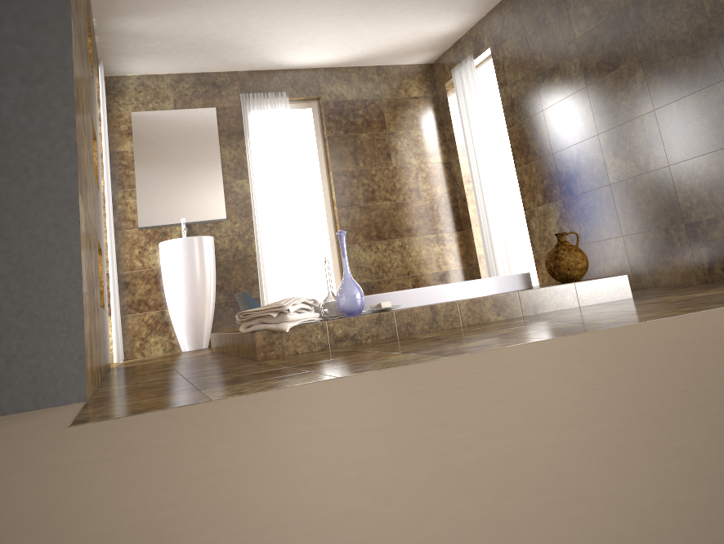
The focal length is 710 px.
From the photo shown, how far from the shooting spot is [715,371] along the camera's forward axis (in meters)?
1.19

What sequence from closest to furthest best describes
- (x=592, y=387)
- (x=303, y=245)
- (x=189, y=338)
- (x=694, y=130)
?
(x=592, y=387) < (x=694, y=130) < (x=189, y=338) < (x=303, y=245)

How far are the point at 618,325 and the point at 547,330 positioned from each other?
29 cm

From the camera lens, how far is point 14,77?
8.07 ft

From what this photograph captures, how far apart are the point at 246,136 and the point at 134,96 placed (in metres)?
1.09

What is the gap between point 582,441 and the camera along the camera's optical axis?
0.86 meters

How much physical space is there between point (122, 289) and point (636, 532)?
6031mm

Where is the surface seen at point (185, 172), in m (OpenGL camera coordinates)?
(-1.60, 0.89, -6.38)

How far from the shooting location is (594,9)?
15.3 feet

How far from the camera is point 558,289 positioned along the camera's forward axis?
3751mm

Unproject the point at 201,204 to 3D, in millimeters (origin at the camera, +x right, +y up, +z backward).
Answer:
(-1454, 598, -6404)

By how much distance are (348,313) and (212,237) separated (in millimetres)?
2974

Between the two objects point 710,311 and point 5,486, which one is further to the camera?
point 710,311

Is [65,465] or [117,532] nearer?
[117,532]

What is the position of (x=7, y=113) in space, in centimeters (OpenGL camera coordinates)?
(-127, 55, -245)

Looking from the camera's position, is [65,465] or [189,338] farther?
[189,338]

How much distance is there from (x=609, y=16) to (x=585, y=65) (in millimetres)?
424

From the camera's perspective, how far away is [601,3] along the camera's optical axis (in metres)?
4.60

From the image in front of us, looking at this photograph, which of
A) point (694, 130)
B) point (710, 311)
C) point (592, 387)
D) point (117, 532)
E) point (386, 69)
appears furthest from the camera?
point (386, 69)

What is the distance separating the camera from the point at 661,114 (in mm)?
4300

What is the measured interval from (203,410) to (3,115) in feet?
4.73

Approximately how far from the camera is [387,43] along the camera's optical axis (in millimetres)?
6433

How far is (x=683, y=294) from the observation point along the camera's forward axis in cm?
353
